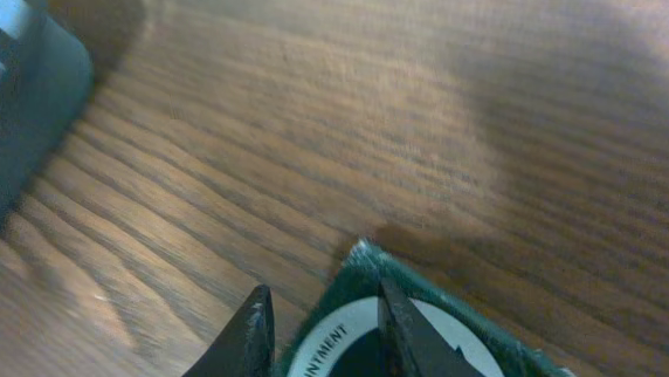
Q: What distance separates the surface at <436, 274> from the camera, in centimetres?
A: 12.4
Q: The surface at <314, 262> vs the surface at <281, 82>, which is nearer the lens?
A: surface at <314, 262>
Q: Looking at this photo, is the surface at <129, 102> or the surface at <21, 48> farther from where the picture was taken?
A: surface at <129, 102>
